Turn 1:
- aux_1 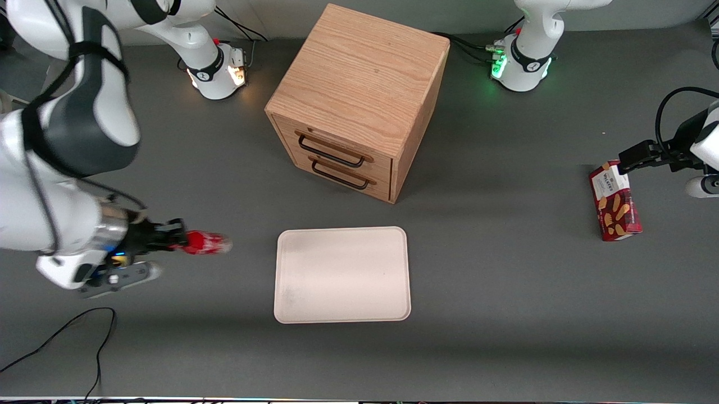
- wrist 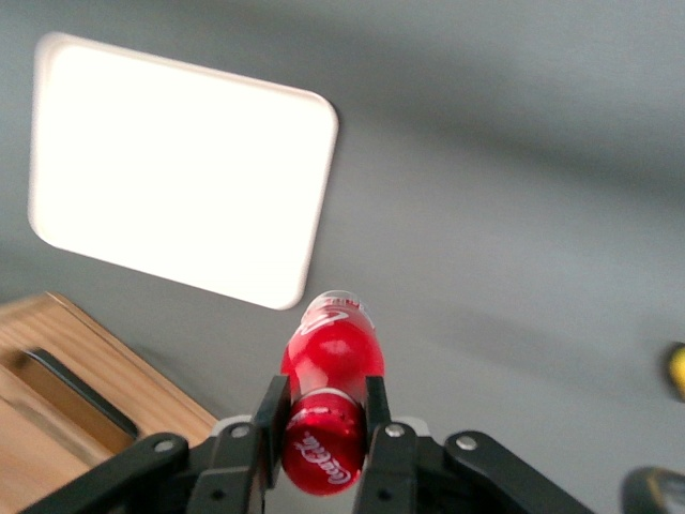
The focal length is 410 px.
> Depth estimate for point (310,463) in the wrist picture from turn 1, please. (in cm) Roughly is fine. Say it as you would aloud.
Thirteen centimetres
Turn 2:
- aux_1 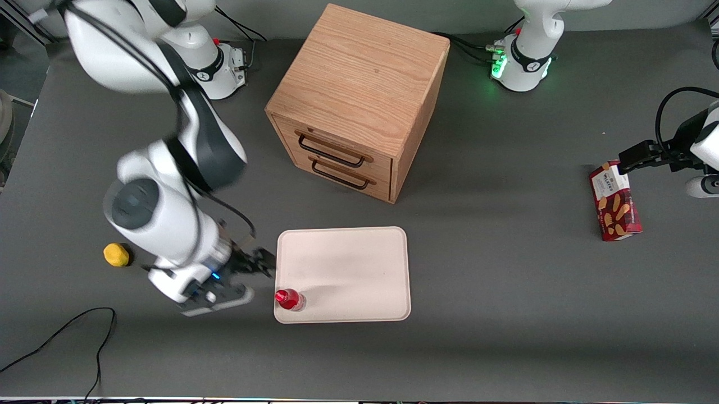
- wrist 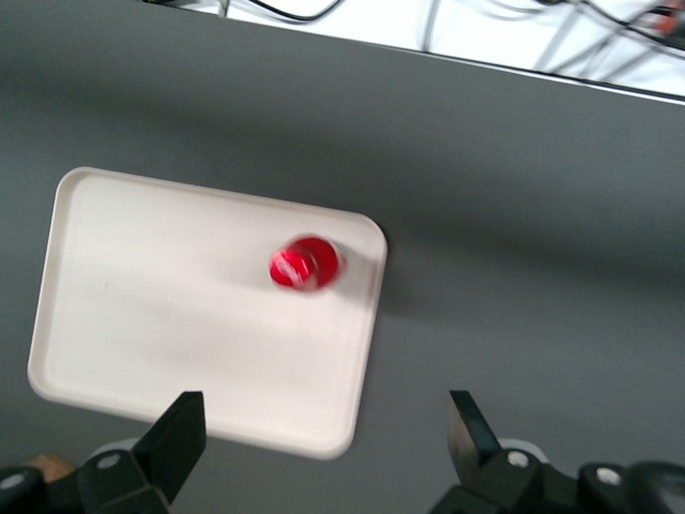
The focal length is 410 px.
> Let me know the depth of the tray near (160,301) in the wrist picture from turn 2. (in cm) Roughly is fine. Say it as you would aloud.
Forty-six centimetres
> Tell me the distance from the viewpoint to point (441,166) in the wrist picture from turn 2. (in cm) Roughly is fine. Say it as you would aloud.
Forty-four centimetres
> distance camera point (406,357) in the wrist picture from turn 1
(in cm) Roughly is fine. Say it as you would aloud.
Fifty-two centimetres
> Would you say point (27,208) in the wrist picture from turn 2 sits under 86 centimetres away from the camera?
Yes
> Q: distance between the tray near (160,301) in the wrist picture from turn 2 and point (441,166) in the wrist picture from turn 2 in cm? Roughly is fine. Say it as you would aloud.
Thirty-four centimetres
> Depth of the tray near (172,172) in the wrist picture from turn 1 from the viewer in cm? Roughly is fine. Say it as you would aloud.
Fifty-one centimetres
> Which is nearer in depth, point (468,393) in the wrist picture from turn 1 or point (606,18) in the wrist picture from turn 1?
Point (606,18) in the wrist picture from turn 1
